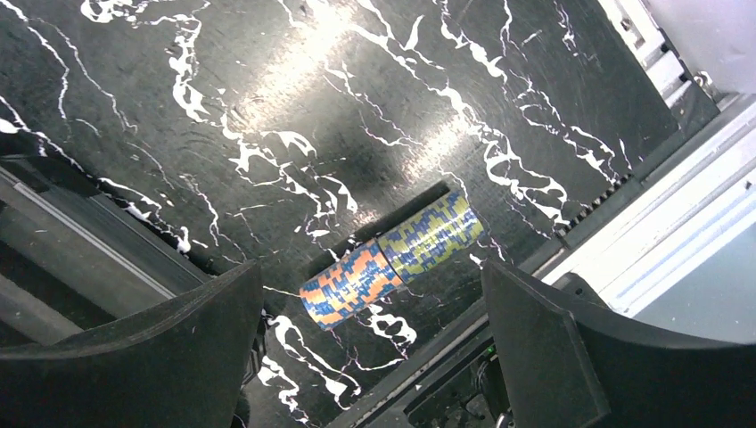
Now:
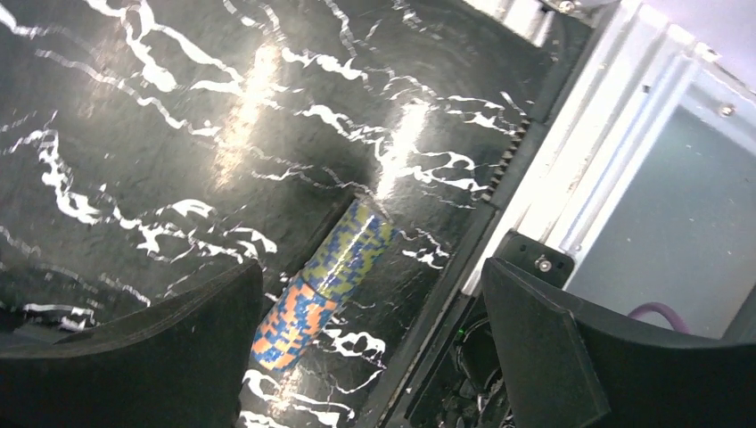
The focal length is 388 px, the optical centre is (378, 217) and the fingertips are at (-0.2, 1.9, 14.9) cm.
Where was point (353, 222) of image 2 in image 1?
[448, 210]
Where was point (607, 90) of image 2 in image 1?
[710, 174]
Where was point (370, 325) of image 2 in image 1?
[410, 313]
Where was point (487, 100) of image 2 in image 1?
[603, 142]
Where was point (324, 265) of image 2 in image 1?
[405, 241]
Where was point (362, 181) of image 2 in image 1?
[461, 175]
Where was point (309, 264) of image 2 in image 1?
[387, 235]
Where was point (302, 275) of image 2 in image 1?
[378, 244]
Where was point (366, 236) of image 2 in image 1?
[455, 228]
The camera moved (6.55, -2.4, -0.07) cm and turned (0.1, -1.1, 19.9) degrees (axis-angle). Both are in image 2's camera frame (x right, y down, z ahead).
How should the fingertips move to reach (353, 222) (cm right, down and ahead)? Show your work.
Match in image 1: (448, 210)
Lens distortion: small
Without the rotation = (448, 210) rotated by (-0.1, 1.1, -19.9) degrees = (449, 186)
Parallax in x = 449 - 353 = 96 px
Pixels from centre = 449 - 378 = 71 px
Depth = (focal length * move right - pixels from centre * move ahead) / parallax = (388 * 6.55 - 71 * (-0.07)) / 96 = (2541.4 - (-4.97)) / 96 = 2546.37 / 96 = 26.5 cm
Right of the camera = (x - centre x) * depth / focal length = (353 - 378) * 26.5 / 388 = -1.7 cm
Down from the camera = (y - centre y) * depth / focal length = (222 - 217) * 26.5 / 388 = 0.3 cm
Offset = (right, down, depth) - fingertips = (-1.7, 0.3, 26.5) - (-0.2, 1.9, 14.9) = (-1.5, -1.6, 11.6) cm
Between the fingers? no
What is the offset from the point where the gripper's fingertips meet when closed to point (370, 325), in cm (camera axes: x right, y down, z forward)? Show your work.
Match in image 1: (410, 313)
Lens distortion: small
Without the rotation = (410, 313) rotated by (-0.1, 1.1, -19.9) degrees = (448, 296)
Parallax in x = 448 - 370 = 78 px
Pixels from centre = 448 - 378 = 70 px
Depth = (focal length * move right - pixels from centre * move ahead) / parallax = (388 * 6.55 - 70 * (-0.07)) / 78 = (2541.4 - (-4.9)) / 78 = 2546.3 / 78 = 32.6 cm
Right of the camera = (x - centre x) * depth / focal length = (370 - 378) * 32.6 / 388 = -0.7 cm
Down from the camera = (y - centre y) * depth / focal length = (325 - 217) * 32.6 / 388 = 9.1 cm
Offset = (right, down, depth) - fingertips = (-0.7, 9.1, 32.6) - (-0.2, 1.9, 14.9) = (-0.5, 7.2, 17.7) cm
Between the fingers? no
